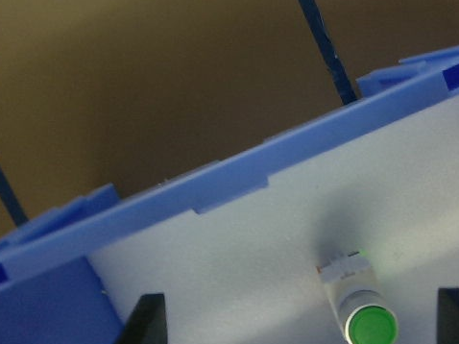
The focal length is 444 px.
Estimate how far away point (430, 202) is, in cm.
30.3
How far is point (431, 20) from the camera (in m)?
0.29
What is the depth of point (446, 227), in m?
0.30
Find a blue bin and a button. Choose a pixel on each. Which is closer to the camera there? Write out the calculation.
Blue bin: at (244, 183), depth ≈ 17.2 cm
Button: at (364, 314), depth ≈ 25.8 cm
Depths: 17.2 < 25.8
Closer to the camera: blue bin
